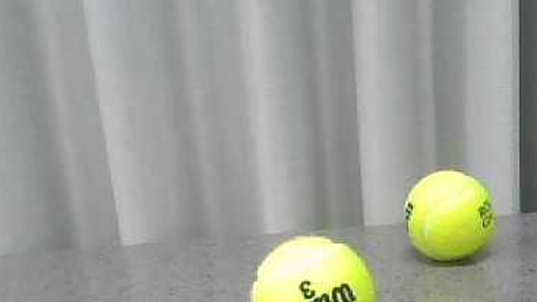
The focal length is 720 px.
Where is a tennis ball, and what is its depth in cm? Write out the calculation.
Position in the image: (315, 288)
Opposite edges: (252, 297), (375, 297)
Size in the image = 375 - 252 = 123 px
Real size ≈ 6.7 cm
Distance = focal length * real size / size in the image = 720 * 6.7 / 123 = 39.2 cm
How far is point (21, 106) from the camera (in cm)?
64.6
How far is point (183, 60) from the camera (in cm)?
64.7
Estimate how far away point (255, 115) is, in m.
0.638
